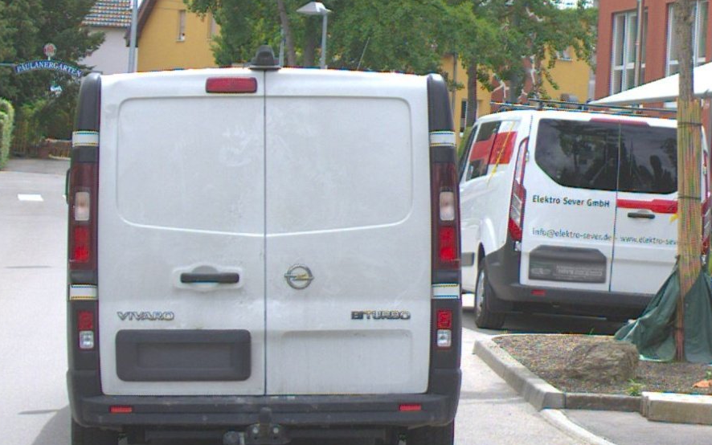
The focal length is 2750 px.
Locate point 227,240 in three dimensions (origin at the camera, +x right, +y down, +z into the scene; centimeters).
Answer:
(-57, 8, 1229)

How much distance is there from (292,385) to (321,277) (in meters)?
0.50

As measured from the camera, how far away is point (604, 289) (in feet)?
76.9

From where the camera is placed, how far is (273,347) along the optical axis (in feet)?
40.2

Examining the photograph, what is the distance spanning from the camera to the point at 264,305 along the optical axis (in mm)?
12296

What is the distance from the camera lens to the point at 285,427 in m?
12.1

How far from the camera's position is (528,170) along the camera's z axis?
928 inches

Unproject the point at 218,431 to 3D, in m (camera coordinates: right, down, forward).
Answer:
(-0.61, 0.92, 12.22)

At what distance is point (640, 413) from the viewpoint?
16205mm

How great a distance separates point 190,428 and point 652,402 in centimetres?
473

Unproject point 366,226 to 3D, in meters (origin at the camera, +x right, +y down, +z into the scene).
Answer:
(0.05, 0.02, 12.31)

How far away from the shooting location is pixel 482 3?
248ft

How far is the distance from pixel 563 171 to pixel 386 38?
133ft

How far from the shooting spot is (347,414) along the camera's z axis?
12281mm

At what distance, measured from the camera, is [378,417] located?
40.0 ft

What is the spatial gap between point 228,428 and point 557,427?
3.87 m
